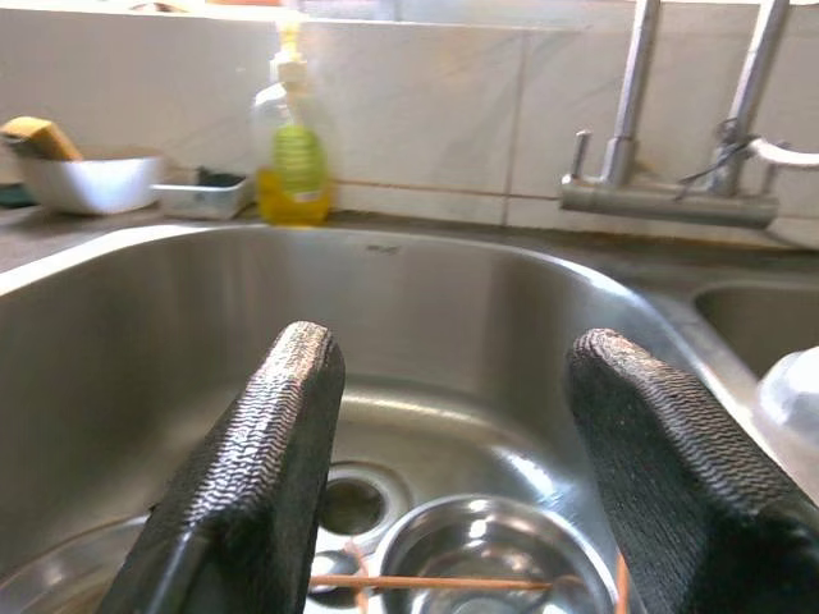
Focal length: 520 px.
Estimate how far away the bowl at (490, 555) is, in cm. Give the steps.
Real size ≈ 15.1 cm
Edges: (376, 555), (596, 555)
Apparent size = 596 - 376 = 220 px
Depth = focal length × real size / apparent size = 520 × 15.1 / 220 = 35.7 cm
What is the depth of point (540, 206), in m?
0.53
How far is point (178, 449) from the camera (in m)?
0.47
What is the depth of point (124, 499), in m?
0.41
